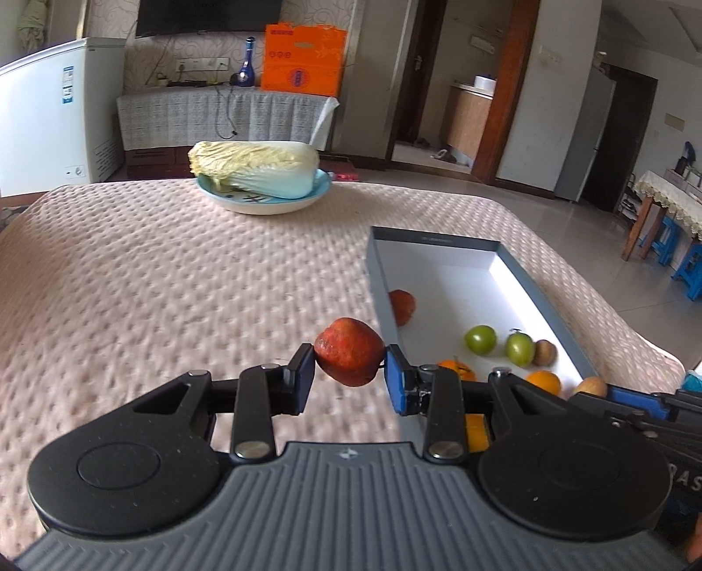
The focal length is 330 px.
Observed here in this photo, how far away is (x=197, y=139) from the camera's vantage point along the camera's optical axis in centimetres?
150.0

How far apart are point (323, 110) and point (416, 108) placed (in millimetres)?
2017

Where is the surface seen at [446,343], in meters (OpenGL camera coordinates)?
(0.086, -0.060, -0.278)

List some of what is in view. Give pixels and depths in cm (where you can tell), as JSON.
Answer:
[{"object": "napa cabbage", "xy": [257, 167], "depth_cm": 41.8}, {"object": "pale blue plate", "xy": [263, 203]}, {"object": "grey box", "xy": [378, 272], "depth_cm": 29.3}, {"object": "red fruit", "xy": [349, 352], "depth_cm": 13.7}]

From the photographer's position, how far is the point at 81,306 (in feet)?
0.76

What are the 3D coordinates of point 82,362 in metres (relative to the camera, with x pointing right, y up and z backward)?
(-0.213, -0.069, -0.189)

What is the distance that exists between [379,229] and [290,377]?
0.27 m

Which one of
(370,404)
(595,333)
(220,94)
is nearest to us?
(370,404)

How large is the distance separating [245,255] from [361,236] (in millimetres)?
151

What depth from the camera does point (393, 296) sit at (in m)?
0.28

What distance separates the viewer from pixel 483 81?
2591 mm

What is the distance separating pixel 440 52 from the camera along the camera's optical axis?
2.78 m

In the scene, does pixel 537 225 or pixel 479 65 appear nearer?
pixel 537 225

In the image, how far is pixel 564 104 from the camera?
84.07 inches

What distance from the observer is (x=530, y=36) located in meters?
1.73

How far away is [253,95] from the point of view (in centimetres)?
142.6

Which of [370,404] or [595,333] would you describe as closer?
[370,404]

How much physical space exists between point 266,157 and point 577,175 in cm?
344.4
